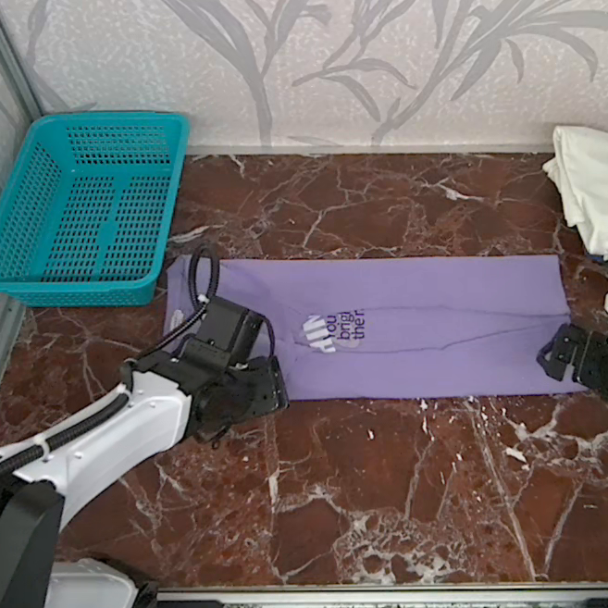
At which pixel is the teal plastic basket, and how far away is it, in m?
(87, 217), 1.143 m
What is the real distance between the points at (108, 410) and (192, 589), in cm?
36.5
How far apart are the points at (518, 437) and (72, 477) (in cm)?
60.9
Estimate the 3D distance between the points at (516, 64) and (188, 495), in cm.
83.4
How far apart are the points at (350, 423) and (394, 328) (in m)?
0.160
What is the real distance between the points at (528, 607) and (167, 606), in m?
0.411
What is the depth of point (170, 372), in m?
0.642
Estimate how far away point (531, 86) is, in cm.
118.8
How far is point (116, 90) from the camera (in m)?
1.182
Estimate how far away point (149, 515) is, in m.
0.840
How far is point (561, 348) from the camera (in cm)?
79.6
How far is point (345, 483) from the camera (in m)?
0.865
